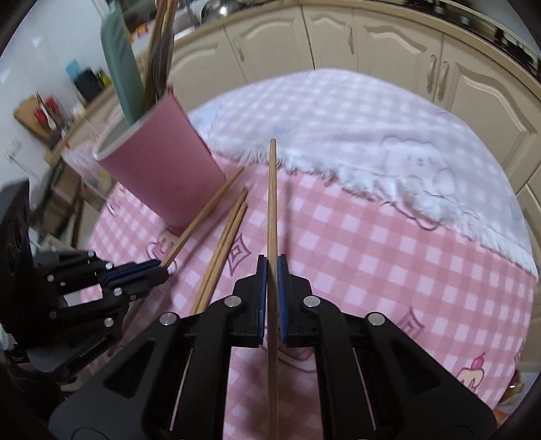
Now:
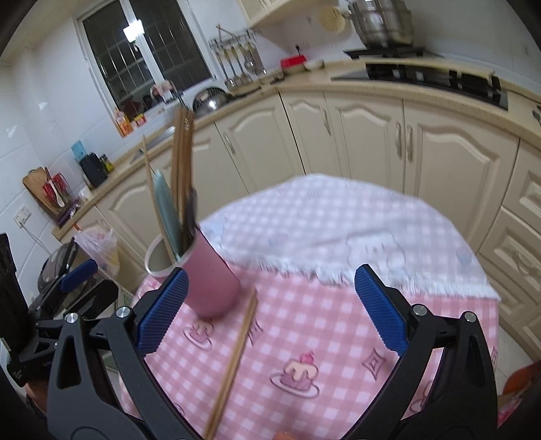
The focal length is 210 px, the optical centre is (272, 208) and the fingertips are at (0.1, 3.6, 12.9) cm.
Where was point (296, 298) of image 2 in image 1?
[305, 208]
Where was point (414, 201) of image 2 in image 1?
[462, 124]
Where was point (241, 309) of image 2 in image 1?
[222, 218]
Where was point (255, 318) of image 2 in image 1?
[240, 232]
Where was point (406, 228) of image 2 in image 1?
[455, 150]
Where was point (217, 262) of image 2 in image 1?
[190, 137]
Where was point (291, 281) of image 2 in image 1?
[300, 182]
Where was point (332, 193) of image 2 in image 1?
[362, 88]
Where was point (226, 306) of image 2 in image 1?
[202, 212]
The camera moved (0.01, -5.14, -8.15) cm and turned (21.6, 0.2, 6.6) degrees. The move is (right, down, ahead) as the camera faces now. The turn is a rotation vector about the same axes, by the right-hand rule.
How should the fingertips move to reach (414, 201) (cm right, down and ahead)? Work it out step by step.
In image 1: (462, 124)
Lens distortion: too large to triangulate
Depth by eye ~ 27.3 cm
Right of the camera ~ 22.3 cm
Down from the camera ~ -1.1 cm
From the fingertips = (right, down, depth) - fingertips = (22.3, -1.1, 27.3) - (0.1, 3.6, 12.9) = (22.2, -4.7, 14.4) cm
Would closing now pinch that exact spot? no
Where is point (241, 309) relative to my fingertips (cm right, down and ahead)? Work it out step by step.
In image 1: (222, 218)
Lens distortion: too large to triangulate
Depth by eye ~ 25.1 cm
Right of the camera ~ -4.1 cm
Down from the camera ~ 13.3 cm
From the fingertips = (right, down, depth) - fingertips = (-4.1, 13.3, 25.1) - (0.1, 3.6, 12.9) = (-4.2, 9.7, 12.2) cm
Would closing now pinch that exact spot? no
